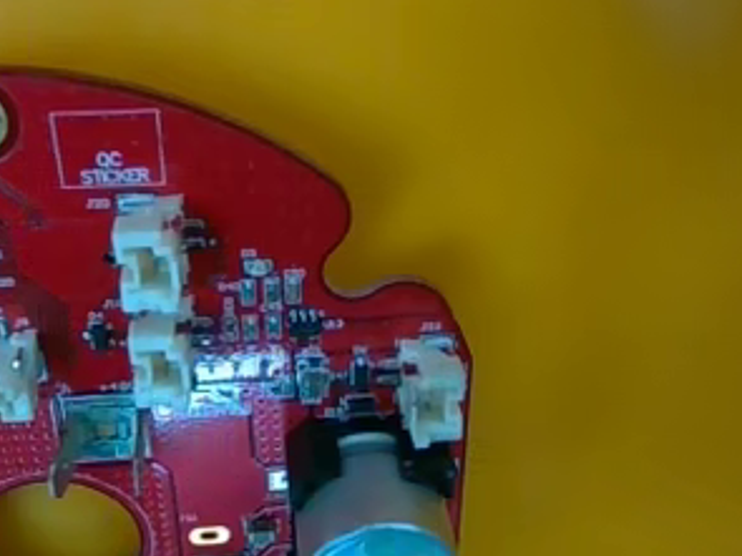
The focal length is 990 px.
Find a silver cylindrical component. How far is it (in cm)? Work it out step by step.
Location: (368, 552)
Opposite edges: (297, 544), (449, 524)
Span in the image = √((449 − 297)² + (544 − 524)²) = 153 px
True span ≈ 1.5 cm
Depth = focal length × true span ÷ span in the image = 990 × 1.5 ÷ 153 = 9.7 cm
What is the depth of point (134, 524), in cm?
11.2
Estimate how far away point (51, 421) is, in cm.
10.2
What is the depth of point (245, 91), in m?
0.102
